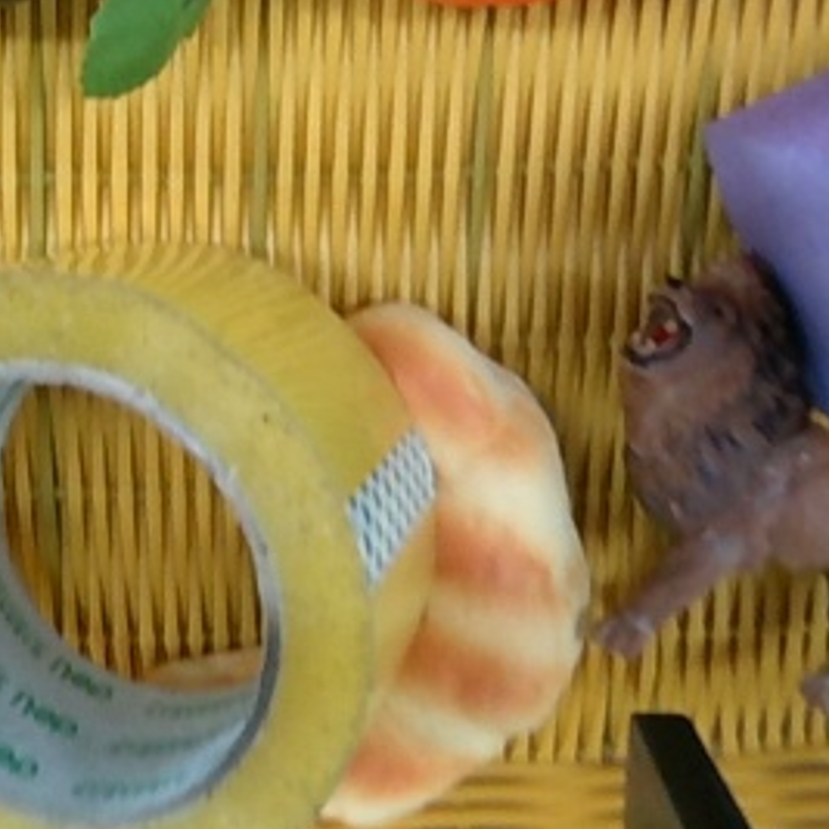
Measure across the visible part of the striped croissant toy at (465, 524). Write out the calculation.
Physical size ≈ 9.0 cm
Endpoints: (454, 782), (474, 345)
Apparent size = √((474 − 454)² + (782 − 345)²) = 437 px
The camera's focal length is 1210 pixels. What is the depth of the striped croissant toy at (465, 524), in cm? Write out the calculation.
Distance = focal length × physical size / apparent size = 1210 × 9.0 / 437 = 24.9 cm
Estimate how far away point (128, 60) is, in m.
0.206
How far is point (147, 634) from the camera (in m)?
0.267
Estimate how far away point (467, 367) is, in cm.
23.4
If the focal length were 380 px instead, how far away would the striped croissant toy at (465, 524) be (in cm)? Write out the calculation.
Distance = focal length × physical size / apparent size = 380 × 9.0 / 437 = 7.8 cm
